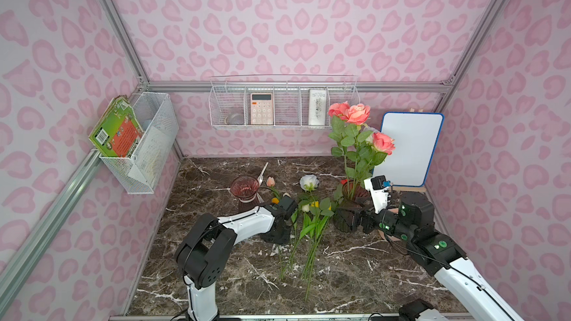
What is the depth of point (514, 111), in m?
0.74
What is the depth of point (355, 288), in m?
0.83
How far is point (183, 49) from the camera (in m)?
0.88
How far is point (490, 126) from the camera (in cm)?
81.1
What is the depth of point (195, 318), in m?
0.62
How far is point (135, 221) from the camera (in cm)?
92.2
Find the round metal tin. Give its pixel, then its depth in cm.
(235, 119), 95.0 cm
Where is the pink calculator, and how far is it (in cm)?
(261, 104), 95.4 cm
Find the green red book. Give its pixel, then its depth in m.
(116, 132), 0.728 m
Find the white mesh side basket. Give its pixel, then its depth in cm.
(140, 173), 73.5 cm
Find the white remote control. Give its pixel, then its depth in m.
(317, 102), 0.938 m
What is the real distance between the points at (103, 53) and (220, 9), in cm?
39.4
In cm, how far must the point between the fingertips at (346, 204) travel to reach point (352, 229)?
10.2
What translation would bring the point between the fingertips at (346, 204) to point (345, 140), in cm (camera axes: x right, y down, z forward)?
0.6, -19.5, 3.4
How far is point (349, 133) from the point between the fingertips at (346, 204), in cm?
21.5
